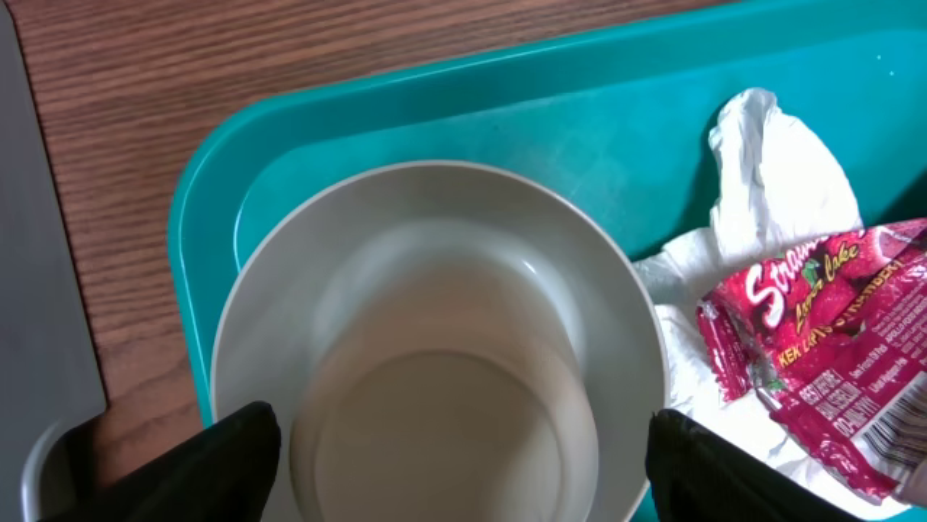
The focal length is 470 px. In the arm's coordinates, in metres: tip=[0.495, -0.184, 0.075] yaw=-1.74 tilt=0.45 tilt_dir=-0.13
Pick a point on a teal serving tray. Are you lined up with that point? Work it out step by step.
Teal serving tray: pixel (584, 109)
Spot straight below the gripper: (459, 428)
Error right in the picture ≈ 0.040 m
Error up in the picture ≈ 0.087 m
Picture right, in the arm's axes = (cos(yaw), sin(yaw)) = (cos(-1.74), sin(-1.74)) = (-0.168, -0.986)
Picture up, in the arm's axes = (-sin(yaw), cos(yaw)) = (0.986, -0.168)
Move = error right × picture right + error up × picture up = 0.040 × (-0.168, -0.986) + 0.087 × (0.986, -0.168) = (0.079, -0.054) m
Goal = tip + move = (0.495, -0.184) + (0.079, -0.054) = (0.574, -0.238) m
Length of the move = √(0.079² + (-0.054)²) = 0.096 m
Lined up (within 0.02 m)? 0.096 ≥ 0.02, so no
